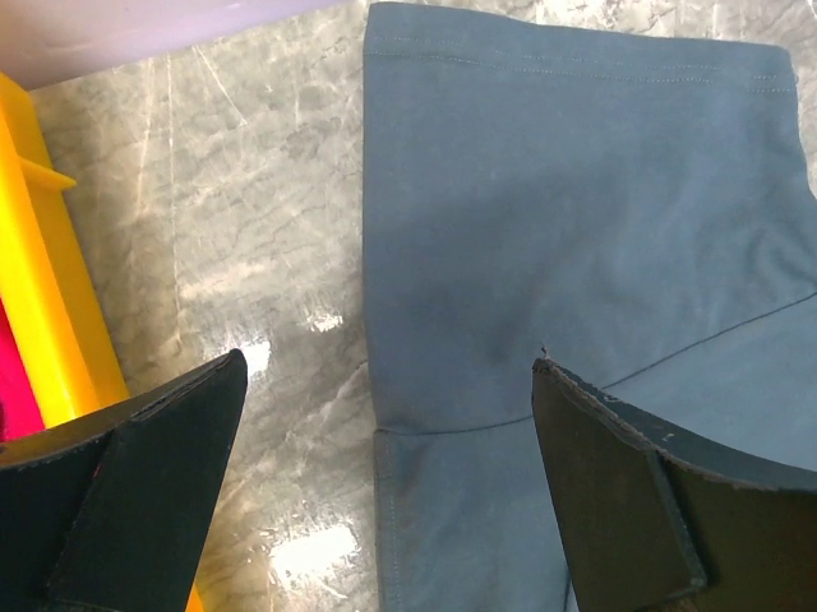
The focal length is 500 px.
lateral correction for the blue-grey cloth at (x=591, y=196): Right
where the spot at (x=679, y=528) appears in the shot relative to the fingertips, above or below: Below
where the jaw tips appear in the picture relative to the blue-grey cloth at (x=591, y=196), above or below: Below
